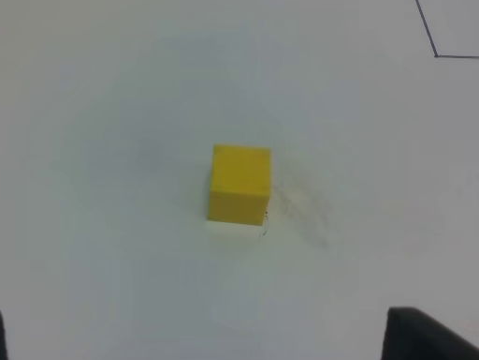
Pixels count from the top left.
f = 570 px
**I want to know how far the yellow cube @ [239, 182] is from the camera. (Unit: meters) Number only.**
0.375

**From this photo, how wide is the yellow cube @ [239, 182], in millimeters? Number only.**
40

